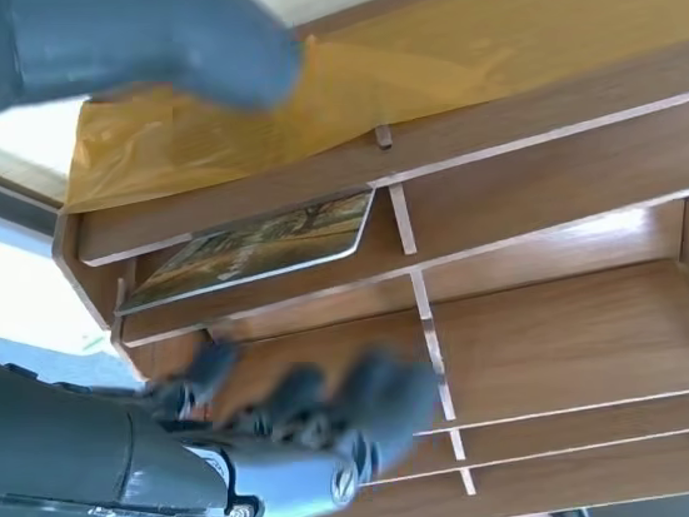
**Question:** Compare the depth of the point at (480,476) and the point at (169,240); which is closer to the camera? Tell me briefly.
**Answer:** Going with the point at (169,240).

